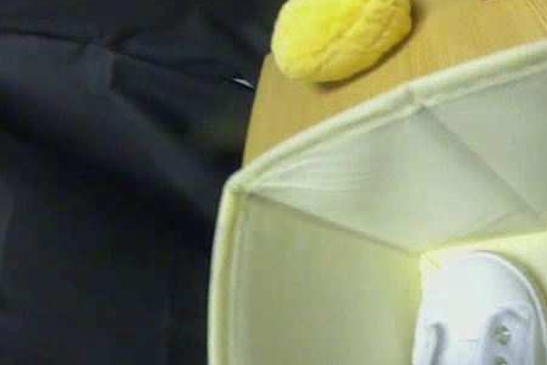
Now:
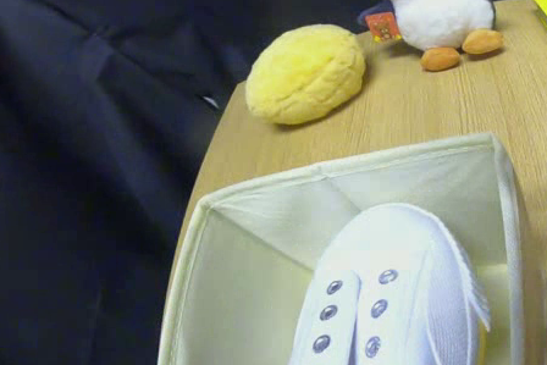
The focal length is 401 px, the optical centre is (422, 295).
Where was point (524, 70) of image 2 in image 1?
out of view
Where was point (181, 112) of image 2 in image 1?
[211, 100]
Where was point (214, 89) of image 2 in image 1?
[241, 68]
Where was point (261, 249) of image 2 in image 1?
[333, 233]
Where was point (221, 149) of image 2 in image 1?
[263, 121]
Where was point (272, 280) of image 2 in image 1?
[357, 268]
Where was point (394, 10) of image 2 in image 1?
out of view
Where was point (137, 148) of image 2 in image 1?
[174, 144]
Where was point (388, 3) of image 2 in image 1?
out of view
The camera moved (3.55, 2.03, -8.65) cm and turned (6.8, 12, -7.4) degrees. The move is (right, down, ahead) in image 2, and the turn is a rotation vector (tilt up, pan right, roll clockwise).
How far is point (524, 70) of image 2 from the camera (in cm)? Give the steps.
Match in image 1: out of view, so can't triangulate
Depth ≈ 38.9 cm
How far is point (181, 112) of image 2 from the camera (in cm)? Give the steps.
Match in image 1: (211, 100)
Lens distortion: too large to triangulate
Depth ≈ 75.0 cm
